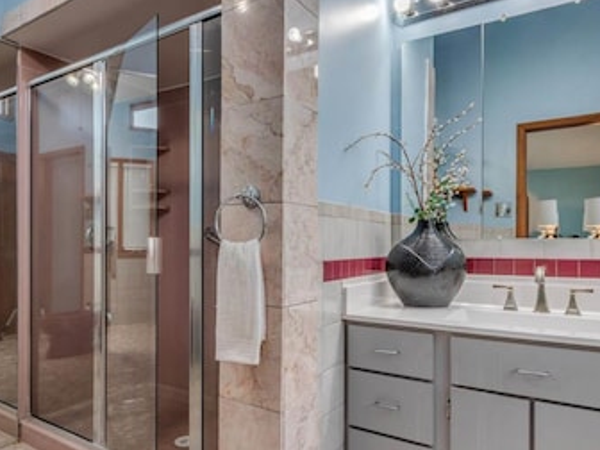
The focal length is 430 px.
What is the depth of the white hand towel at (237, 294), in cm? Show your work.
Edge pixels: (240, 241), (239, 364)
Real size ≈ 37.3 cm
Size in the image = √((240 − 239)² + (364 − 241)²) = 123 px
Distance = focal length × real size / size in the image = 430 × 37.3 / 123 = 130.4 cm
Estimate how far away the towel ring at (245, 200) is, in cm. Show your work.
Edge pixels: (205, 228), (267, 228)
Real size ≈ 18.9 cm
Size in the image = 267 − 205 = 62 px
Distance = focal length × real size / size in the image = 430 × 18.9 / 62 = 131.1 cm
